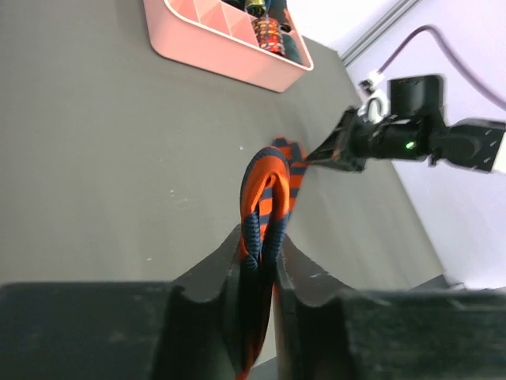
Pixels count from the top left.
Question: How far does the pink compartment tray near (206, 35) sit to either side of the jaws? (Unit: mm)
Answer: Left 80 mm.

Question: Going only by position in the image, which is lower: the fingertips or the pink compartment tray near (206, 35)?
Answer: The fingertips.

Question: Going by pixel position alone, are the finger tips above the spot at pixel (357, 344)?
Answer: Yes.

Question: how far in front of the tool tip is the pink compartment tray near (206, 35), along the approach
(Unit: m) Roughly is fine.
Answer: About 0.39 m.

